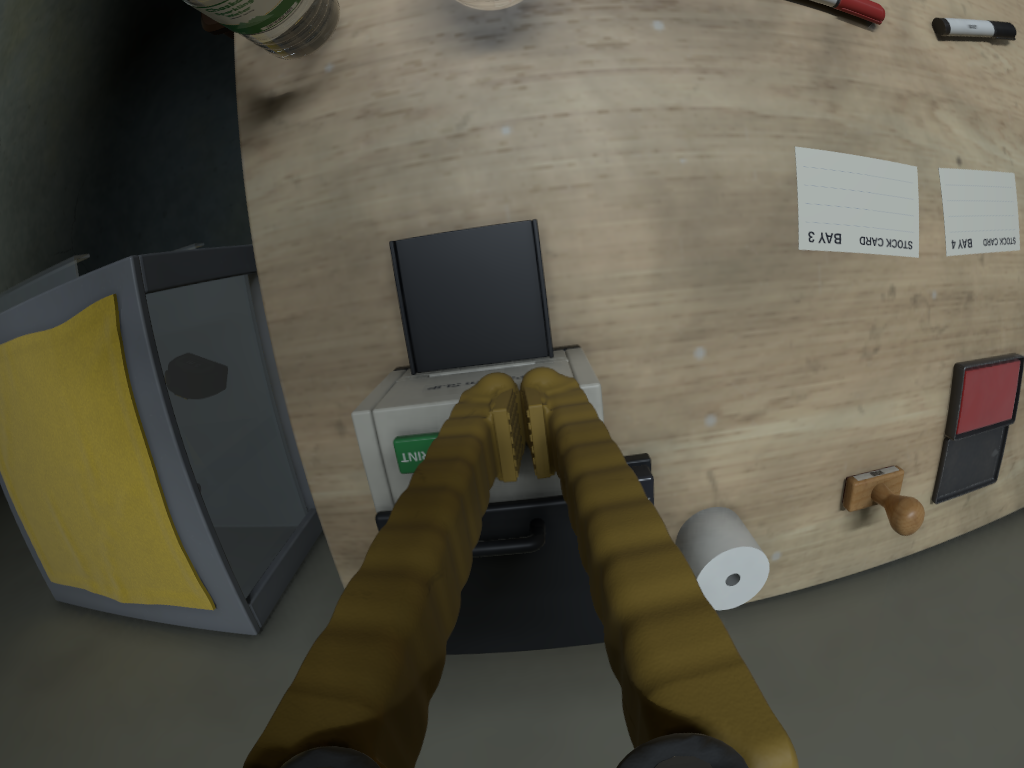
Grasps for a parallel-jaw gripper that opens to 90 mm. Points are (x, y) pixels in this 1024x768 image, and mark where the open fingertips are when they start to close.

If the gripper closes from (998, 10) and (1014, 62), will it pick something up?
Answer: No

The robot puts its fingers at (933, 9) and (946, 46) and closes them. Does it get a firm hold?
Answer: No

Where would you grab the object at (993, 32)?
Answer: [[967, 13], [980, 48]]

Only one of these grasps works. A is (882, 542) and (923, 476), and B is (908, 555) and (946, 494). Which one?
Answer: A

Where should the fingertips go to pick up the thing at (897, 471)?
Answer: [[880, 544], [904, 466]]

